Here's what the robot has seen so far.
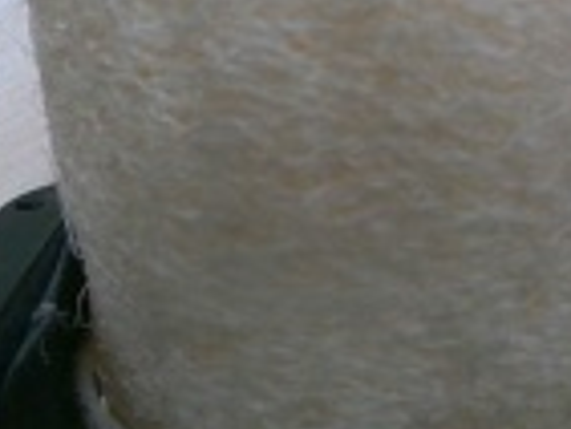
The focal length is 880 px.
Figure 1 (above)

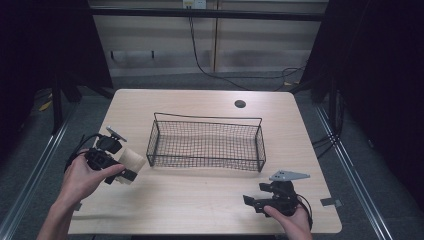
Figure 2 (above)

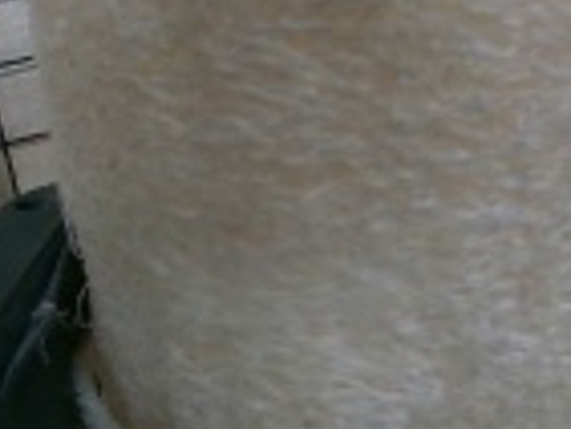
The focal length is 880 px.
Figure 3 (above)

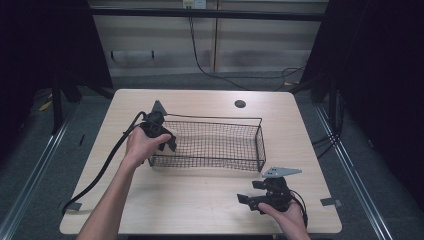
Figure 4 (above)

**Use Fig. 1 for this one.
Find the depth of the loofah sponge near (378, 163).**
5.0cm

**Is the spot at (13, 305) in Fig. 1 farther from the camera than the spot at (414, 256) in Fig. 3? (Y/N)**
Y

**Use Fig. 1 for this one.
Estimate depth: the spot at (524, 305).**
5.4cm

